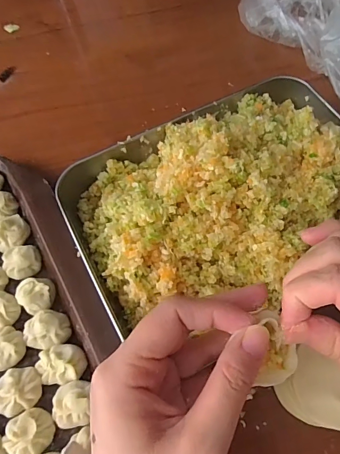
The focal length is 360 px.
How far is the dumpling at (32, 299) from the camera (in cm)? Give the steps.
Opposite edges: (14, 296), (55, 296)
Actual span ≈ 3.2 cm
Span in pixels = 55 − 14 = 41 px
Distance = focal length × actual span ÷ span in pixels = 360 × 3.2 ÷ 41 = 28.1 cm
